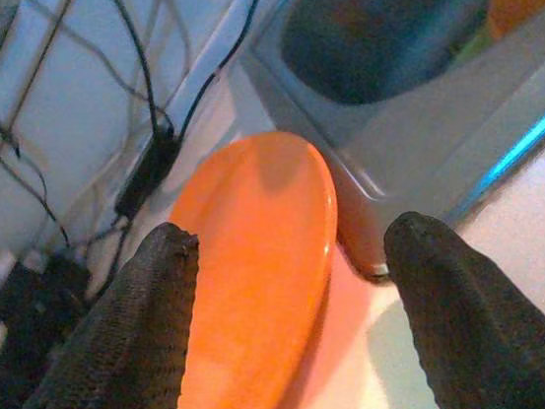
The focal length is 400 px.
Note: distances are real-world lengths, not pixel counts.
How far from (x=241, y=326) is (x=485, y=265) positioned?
14.0 cm

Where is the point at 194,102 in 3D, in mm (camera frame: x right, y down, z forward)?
(-101, -131, 510)

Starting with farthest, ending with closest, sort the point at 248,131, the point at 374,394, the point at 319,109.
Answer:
the point at 248,131 → the point at 319,109 → the point at 374,394

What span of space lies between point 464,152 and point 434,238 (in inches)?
2.26

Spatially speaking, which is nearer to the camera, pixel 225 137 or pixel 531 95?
pixel 531 95

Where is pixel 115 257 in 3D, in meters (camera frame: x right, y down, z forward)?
(-0.193, 0.067, 0.480)

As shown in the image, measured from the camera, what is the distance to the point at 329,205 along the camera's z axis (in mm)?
167

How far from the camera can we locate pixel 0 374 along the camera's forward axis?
0.406m

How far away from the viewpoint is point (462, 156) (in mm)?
130

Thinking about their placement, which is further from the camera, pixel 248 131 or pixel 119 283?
pixel 248 131

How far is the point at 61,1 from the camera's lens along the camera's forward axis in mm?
440

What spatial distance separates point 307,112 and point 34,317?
498 millimetres

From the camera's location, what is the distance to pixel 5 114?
488mm

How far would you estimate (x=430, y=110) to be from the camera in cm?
15.4

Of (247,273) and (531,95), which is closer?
(531,95)

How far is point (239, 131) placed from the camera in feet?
1.167

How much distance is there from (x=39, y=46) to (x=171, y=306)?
1.653ft

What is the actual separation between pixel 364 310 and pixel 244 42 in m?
0.412

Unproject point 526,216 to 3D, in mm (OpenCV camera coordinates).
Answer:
(68, 3, 107)

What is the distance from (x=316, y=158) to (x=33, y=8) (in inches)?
16.92

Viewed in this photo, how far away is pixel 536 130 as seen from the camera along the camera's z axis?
0.114 meters

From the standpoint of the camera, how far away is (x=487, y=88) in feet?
0.442

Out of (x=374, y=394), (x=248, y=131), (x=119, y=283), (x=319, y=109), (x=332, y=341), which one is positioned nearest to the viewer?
(x=119, y=283)
